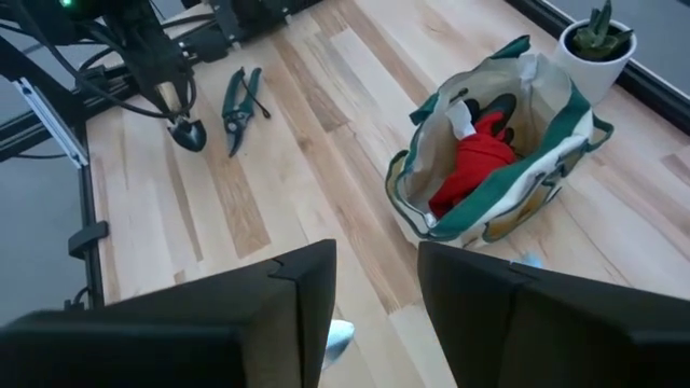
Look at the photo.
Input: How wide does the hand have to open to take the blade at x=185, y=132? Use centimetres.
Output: 4.2 centimeters.
